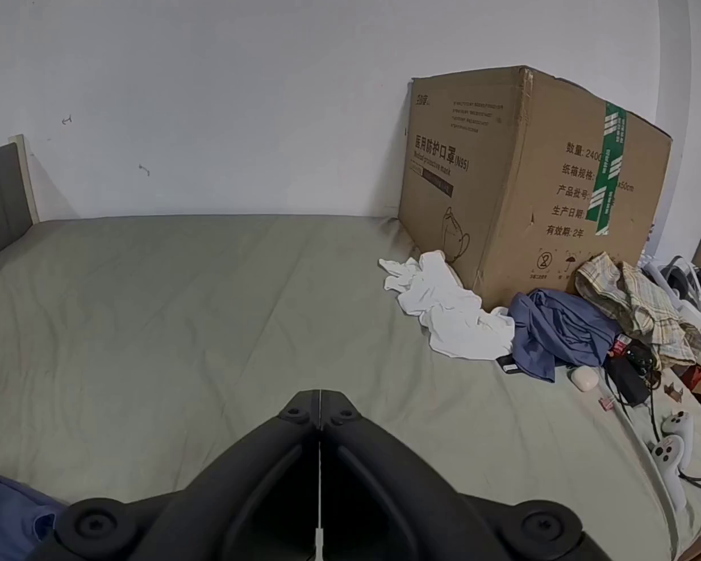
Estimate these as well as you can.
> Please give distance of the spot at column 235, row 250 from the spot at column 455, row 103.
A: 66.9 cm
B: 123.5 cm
A
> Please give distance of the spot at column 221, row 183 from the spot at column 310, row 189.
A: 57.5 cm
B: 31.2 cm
B
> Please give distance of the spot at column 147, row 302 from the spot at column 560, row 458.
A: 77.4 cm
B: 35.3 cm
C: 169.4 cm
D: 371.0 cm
A
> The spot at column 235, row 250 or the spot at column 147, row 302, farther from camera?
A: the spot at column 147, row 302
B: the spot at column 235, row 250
B
